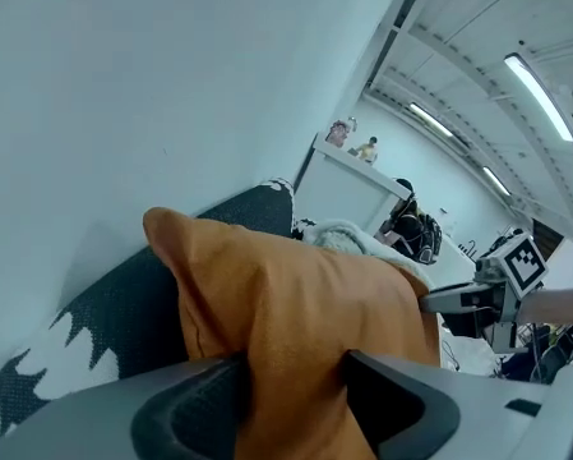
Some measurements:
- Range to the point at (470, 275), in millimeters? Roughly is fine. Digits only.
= 2035
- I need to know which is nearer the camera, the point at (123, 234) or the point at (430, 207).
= point at (123, 234)
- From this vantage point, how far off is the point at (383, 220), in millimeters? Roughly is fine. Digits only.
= 921
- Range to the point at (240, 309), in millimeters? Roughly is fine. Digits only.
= 91
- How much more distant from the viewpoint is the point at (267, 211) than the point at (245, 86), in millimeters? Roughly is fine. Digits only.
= 167
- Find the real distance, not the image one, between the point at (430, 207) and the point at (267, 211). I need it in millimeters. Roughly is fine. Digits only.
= 5883
